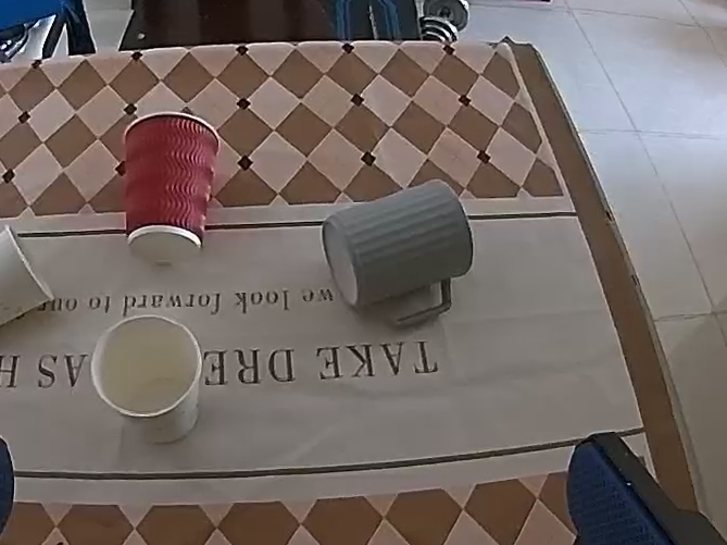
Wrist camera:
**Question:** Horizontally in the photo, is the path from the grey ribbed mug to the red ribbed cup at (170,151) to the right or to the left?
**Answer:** left

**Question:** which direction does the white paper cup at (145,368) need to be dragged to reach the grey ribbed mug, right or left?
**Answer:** right

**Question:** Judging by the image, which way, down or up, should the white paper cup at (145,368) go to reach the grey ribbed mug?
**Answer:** up

